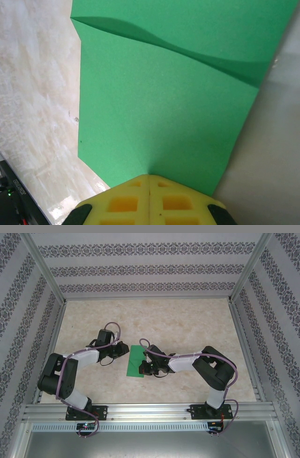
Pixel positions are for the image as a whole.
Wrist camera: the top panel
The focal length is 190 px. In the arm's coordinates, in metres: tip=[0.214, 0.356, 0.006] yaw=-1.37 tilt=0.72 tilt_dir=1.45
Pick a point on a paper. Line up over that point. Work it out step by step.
Paper: pixel (164, 103)
Where the gripper would land: (151, 184)
Error right in the picture ≈ 0.009 m
Error up in the picture ≈ 0.043 m
Picture right, in the arm's axes = (cos(yaw), sin(yaw)) = (cos(-1.37), sin(-1.37)) = (0.199, -0.980)
Picture up, in the arm's axes = (-sin(yaw), cos(yaw)) = (0.980, 0.199)
Move = error right × picture right + error up × picture up = 0.009 × (0.199, -0.980) + 0.043 × (0.980, 0.199) = (0.044, 0.000) m
New position = tip + move = (0.214, 0.356) + (0.044, 0.000) = (0.258, 0.356) m
Distance to move = √(0.044² + 0.000²) = 0.044 m
Lined up before the move (within 0.02 m)? 0.044 ≥ 0.02, so no
